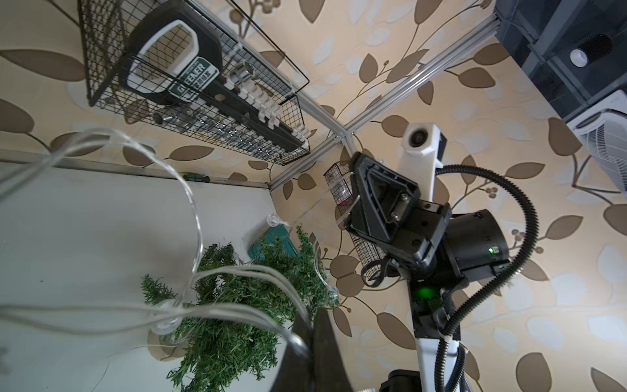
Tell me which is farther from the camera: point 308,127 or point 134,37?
point 308,127

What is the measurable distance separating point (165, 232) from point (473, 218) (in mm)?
650

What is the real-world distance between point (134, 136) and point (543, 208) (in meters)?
1.05

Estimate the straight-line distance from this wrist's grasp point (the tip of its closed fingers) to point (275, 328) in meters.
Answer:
0.02

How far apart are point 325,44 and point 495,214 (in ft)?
2.12

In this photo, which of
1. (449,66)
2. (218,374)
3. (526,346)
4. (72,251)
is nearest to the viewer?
(218,374)

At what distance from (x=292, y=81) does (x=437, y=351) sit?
57.2cm

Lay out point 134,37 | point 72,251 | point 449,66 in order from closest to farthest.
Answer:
point 134,37 → point 72,251 → point 449,66

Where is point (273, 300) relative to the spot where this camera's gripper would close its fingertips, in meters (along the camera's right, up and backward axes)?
(-0.058, -0.095, -0.227)

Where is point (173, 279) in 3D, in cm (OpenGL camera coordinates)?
(-33.6, -18.9, -52.6)

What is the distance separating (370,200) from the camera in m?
0.21

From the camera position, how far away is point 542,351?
580mm

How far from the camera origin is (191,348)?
329 mm

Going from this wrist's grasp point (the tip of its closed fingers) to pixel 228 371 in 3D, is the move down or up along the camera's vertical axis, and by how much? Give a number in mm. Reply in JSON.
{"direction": "down", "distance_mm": 199}

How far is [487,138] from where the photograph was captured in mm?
657

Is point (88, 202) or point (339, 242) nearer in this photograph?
point (88, 202)

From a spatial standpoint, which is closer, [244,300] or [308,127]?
[244,300]

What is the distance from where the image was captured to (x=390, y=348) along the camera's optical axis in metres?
0.78

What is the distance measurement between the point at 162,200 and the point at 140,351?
1.067 ft

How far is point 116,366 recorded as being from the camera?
0.39m

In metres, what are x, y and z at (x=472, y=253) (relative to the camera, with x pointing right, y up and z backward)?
(0.193, -0.065, -0.264)

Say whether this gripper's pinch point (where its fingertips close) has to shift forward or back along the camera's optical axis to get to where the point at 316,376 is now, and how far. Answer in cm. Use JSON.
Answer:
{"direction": "back", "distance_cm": 3.4}

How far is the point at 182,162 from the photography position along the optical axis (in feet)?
2.15

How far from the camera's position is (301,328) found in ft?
0.26

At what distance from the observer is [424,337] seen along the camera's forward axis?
12.15 inches

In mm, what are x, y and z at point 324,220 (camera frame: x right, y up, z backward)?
(50, -100, -928)

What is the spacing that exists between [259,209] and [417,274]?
0.70 metres
